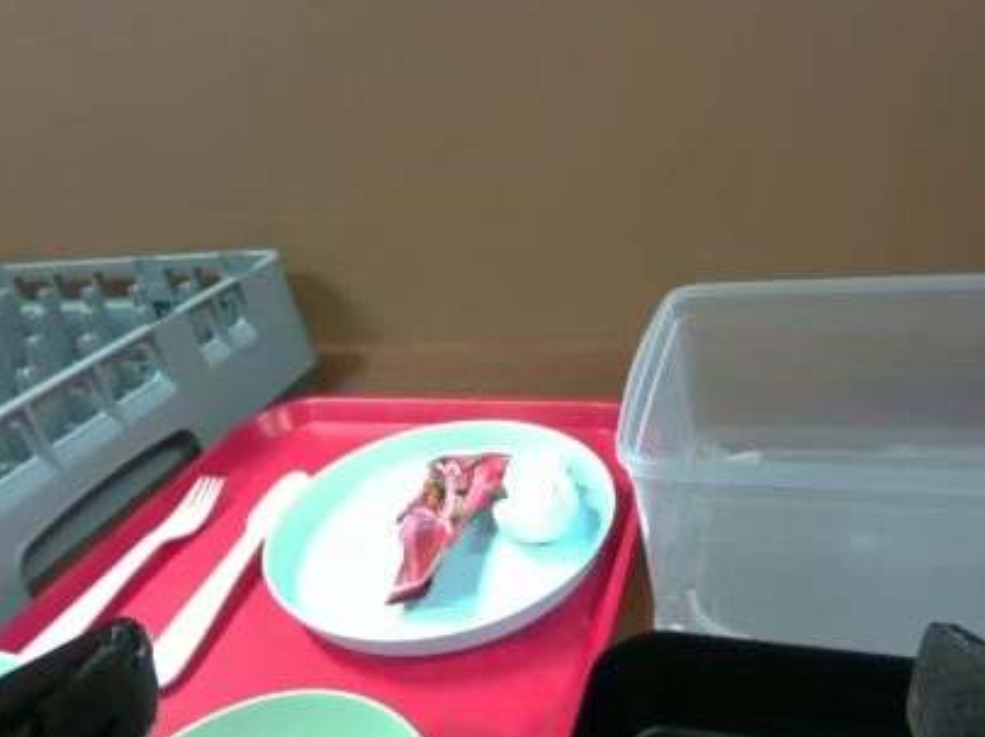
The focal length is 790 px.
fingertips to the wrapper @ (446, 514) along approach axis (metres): 0.285
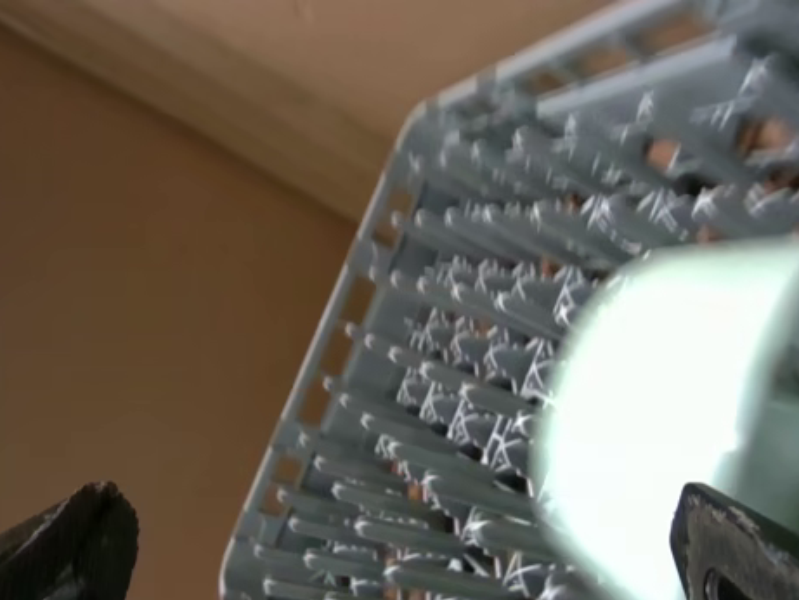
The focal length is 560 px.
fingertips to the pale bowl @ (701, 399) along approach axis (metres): 0.045
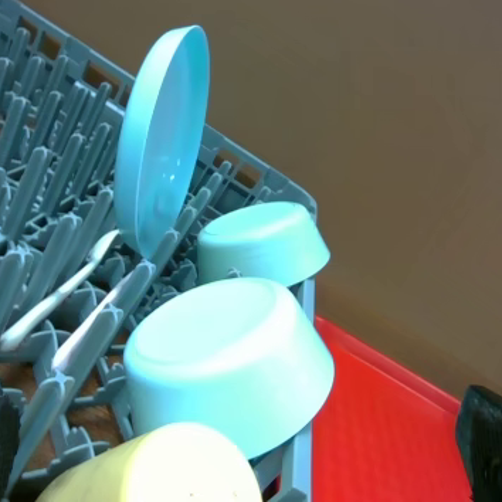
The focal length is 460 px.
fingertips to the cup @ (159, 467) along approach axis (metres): 0.034
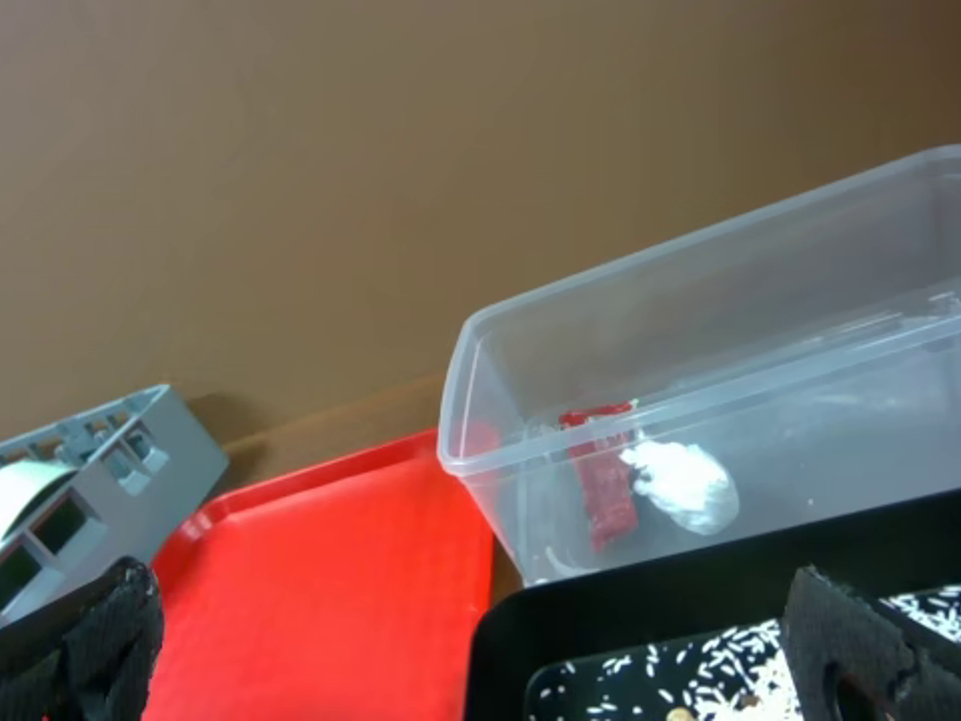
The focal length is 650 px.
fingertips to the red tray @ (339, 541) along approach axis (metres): 0.290
